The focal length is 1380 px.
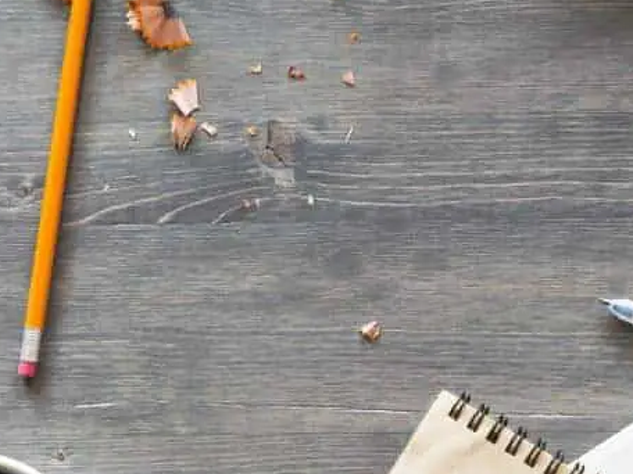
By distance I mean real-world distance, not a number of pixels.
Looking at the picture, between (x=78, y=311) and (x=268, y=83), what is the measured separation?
168 mm

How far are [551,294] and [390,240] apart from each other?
0.31 feet

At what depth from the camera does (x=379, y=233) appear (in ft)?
2.55

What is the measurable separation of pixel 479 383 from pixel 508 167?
122mm

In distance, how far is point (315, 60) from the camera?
0.79 m

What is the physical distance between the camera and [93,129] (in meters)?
0.81

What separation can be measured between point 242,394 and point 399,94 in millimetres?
190

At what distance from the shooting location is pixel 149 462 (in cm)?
78

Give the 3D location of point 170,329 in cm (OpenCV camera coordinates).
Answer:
(-8, 5, 79)

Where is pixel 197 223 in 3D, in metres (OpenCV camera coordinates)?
(-0.07, -0.01, 0.79)

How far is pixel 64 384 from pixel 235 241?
0.41ft

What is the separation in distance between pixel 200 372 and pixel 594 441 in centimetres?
22

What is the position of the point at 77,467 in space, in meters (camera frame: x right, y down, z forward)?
(-0.13, 0.13, 0.79)

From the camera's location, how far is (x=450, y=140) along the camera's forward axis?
2.55 ft

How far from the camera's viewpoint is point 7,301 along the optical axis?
2.65 ft

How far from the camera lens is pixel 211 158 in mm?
795

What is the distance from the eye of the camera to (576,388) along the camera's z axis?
756mm

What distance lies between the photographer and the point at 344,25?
79 centimetres
